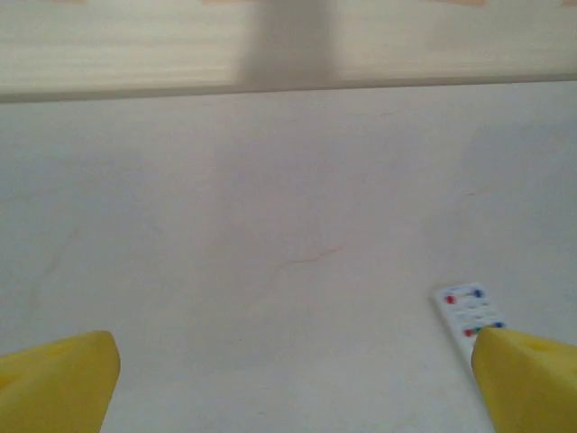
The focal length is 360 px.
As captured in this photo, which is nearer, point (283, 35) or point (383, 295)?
point (383, 295)

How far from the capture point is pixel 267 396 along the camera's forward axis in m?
0.28

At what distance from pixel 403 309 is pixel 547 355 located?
273 millimetres

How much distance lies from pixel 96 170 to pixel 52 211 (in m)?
0.07

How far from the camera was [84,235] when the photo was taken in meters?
0.35

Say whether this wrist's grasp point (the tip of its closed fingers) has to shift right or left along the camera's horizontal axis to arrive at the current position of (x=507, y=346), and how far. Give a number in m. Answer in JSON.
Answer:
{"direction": "right", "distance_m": 0.048}

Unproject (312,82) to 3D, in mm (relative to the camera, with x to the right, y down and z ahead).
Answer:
(37, -209, 554)

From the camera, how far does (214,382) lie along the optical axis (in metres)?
0.28

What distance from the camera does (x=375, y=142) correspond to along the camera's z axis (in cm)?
47.8

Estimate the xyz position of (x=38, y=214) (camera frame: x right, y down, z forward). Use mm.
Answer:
(-260, -2, 364)

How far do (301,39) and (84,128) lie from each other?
12.41 inches

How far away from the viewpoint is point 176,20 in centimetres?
44.8

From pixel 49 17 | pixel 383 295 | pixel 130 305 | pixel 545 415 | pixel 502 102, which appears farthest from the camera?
pixel 502 102

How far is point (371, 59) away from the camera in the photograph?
54.3cm

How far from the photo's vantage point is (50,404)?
0.230ft

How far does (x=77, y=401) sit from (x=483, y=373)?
0.321 feet

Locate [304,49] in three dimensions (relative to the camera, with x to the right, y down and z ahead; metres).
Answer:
(0.022, -0.241, 0.511)

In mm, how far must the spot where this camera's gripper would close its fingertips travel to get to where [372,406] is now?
231

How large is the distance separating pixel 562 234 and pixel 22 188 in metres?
0.61

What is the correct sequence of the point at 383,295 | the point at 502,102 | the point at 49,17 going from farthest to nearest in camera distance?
the point at 502,102
the point at 49,17
the point at 383,295

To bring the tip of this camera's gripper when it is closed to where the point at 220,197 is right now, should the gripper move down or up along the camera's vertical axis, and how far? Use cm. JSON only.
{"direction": "up", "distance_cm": 5.6}

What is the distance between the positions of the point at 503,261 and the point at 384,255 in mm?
132

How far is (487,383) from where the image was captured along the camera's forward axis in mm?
88

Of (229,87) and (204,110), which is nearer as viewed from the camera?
(204,110)

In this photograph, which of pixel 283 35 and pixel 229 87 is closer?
pixel 283 35

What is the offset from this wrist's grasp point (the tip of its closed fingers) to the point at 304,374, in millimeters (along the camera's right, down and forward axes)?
(11, 96, 198)

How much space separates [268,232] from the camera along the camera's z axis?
0.38 m
